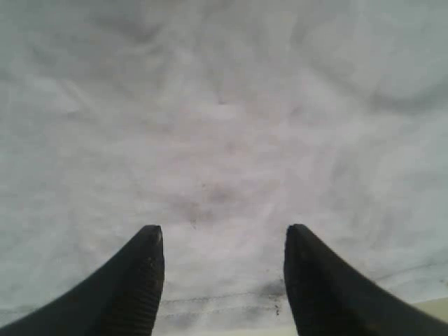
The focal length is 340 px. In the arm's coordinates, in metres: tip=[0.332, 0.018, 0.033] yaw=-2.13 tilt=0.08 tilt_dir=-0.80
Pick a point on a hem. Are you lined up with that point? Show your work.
Hem: at (231, 302)
Spot straight below the gripper: (223, 197)
Gap right in the picture ≈ 0.006 m
Gap up in the picture ≈ -0.058 m
Picture right, in the arm's axes = (cos(yaw), sin(yaw)) = (cos(-2.13), sin(-2.13)) = (-0.531, -0.848)
Picture up, in the arm's axes = (-sin(yaw), cos(yaw)) = (0.848, -0.531)
Move = gap right * picture right + gap up * picture up = 0.006 * (-0.531, -0.848) + (-0.058) * (0.848, -0.531) = (-0.052, 0.026) m
Target = tip + move = (0.332, 0.018) + (-0.052, 0.026) = (0.280, 0.044) m
Length of the move = sqrt((-0.052)^2 + 0.026^2) = 0.058 m
Lined up (within 0.02 m)? 0.058 >= 0.02, so no
